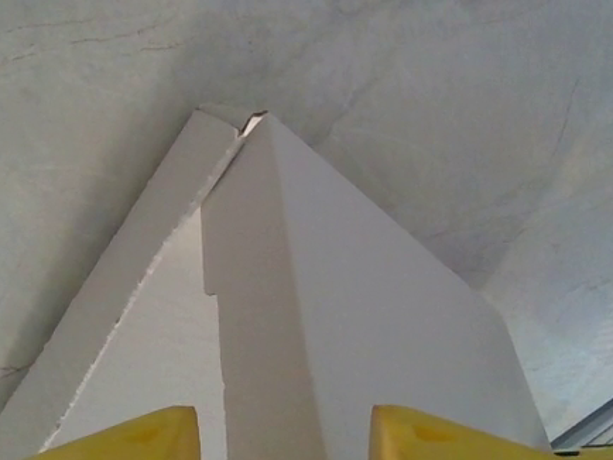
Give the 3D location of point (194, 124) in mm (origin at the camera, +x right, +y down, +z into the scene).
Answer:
(-33, -31, 161)

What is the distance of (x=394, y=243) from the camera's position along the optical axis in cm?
19.3

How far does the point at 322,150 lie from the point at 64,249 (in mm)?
96

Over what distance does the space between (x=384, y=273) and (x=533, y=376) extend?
301 millimetres

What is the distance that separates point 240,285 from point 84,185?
0.060 meters

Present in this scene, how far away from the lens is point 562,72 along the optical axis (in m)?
0.281

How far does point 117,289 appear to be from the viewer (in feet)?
0.491

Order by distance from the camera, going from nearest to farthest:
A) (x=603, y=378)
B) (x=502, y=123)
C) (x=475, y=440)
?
1. (x=475, y=440)
2. (x=502, y=123)
3. (x=603, y=378)

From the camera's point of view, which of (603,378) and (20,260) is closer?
(20,260)

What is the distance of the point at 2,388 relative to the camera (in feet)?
0.538

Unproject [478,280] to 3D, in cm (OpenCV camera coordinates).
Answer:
(9.5, 2.8, 31.3)

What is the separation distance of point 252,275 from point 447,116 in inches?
5.70

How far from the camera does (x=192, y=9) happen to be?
0.503 feet

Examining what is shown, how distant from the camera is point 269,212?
0.133 meters

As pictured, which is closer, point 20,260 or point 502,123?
point 20,260

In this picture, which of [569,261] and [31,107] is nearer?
[31,107]

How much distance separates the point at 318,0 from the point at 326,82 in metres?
0.027

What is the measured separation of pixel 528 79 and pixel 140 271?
20.8cm

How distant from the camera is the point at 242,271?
0.431 feet

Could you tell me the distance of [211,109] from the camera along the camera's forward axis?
163 mm

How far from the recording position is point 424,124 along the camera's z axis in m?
0.233

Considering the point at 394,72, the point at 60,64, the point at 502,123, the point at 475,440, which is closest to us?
the point at 475,440

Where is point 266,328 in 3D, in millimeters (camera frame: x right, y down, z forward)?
(-9, 21, 121)
